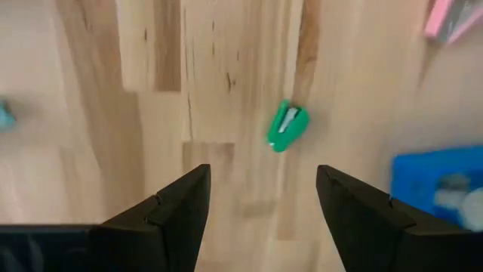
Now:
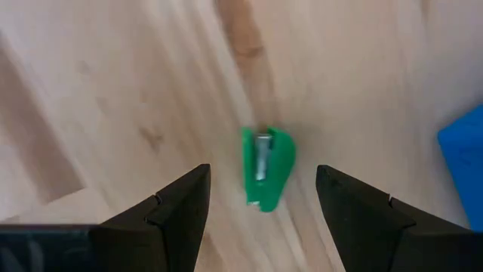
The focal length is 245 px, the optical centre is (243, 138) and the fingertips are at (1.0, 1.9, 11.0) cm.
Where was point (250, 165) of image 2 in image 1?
[278, 121]
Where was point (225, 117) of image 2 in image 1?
[276, 87]
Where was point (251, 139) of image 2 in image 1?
[286, 108]
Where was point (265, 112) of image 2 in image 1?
[300, 95]
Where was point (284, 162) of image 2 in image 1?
[299, 128]
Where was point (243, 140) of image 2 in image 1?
[281, 106]
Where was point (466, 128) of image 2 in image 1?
[421, 162]
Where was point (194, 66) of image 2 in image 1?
[272, 53]
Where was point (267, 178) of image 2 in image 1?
[285, 133]
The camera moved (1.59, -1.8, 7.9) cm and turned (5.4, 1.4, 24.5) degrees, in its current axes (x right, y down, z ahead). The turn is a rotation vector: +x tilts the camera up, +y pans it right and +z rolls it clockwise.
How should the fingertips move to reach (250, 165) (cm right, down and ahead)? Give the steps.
In image 1: (278, 121)
Lens distortion: small
With the camera's turn undone = (278, 121) rotated by (-5.4, -1.4, -24.5) degrees = (267, 132)
Shift in y = 132 - 165 = -33 px
Pixels from centre = 132 - 138 = -6 px
Depth = (focal length × move down - pixels from centre × move ahead) / shift = (245 × (-1.8) - (-6) × 7.9) / (-33) = (-441 - (-47.4)) / (-33) = -393.6 / (-33) = 11.9 cm
Right of the camera = (x - centre x) × depth / focal length = (250 - 243) × 11.9 / 245 = 0.3 cm
Down from the camera = (y - centre y) × depth / focal length = (165 - 138) × 11.9 / 245 = 1.3 cm
Offset = (right, down, depth) - fingertips = (0.3, 1.3, 11.9) - (1.0, 1.9, 11.0) = (-0.7, -0.6, 0.9) cm
Between the fingers? maybe
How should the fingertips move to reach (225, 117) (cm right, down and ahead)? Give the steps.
In image 1: (276, 87)
Lens distortion: small
With the camera's turn undone = (276, 87) rotated by (-5.4, -1.4, -24.5) degrees = (251, 102)
Shift in x = 251 - 225 = 26 px
Pixels from centre = 251 - 243 = 8 px
Depth = (focal length × move right - pixels from centre × move ahead) / shift = (245 × 1.59 - 8 × 7.9) / 26 = (389.55 - 63.2) / 26 = 326.35 / 26 = 12.6 cm
Right of the camera = (x - centre x) × depth / focal length = (225 - 243) × 12.6 / 245 = -0.9 cm
Down from the camera = (y - centre y) × depth / focal length = (117 - 138) × 12.6 / 245 = -1.1 cm
Offset = (right, down, depth) - fingertips = (-0.9, -1.1, 12.6) - (1.0, 1.9, 11.0) = (-1.9, -3.0, 1.6) cm
Between the fingers? no
